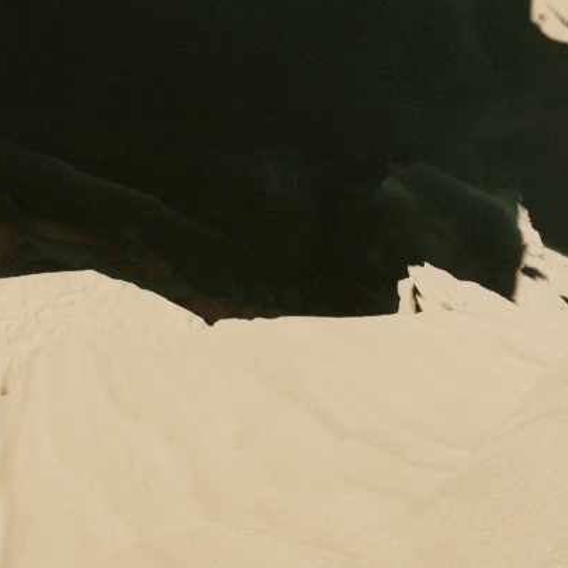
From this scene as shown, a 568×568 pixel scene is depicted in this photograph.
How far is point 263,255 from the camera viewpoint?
3046 centimetres

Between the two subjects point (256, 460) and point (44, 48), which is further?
point (44, 48)

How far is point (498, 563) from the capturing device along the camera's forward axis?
2850 mm

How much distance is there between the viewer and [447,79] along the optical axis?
3110 centimetres

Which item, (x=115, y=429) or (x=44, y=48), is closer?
(x=115, y=429)

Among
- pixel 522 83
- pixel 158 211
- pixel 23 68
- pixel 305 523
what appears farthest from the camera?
pixel 522 83

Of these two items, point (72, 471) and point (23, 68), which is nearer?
point (72, 471)

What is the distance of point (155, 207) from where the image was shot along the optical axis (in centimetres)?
2768

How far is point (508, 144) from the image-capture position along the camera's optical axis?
3898 centimetres

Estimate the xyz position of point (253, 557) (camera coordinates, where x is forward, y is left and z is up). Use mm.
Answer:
(3159, 220, -1873)

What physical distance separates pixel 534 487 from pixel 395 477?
1.65 metres

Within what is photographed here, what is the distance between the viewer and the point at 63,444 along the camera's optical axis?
6.34 meters

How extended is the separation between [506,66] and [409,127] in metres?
8.97

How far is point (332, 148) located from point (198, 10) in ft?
37.4

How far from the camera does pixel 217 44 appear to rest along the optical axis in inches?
920

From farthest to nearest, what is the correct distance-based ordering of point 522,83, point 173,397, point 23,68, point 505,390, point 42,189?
point 522,83 → point 42,189 → point 23,68 → point 173,397 → point 505,390

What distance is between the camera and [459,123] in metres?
34.2

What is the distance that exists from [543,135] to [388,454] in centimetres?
4239

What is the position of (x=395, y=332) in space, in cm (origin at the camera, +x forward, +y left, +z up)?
(823, -196, -85)

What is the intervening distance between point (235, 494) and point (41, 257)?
23.4 meters

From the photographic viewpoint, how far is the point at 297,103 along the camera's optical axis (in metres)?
26.7

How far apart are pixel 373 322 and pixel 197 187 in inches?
695

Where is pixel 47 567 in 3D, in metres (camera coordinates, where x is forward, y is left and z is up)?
(4.21, 2.25, -2.67)
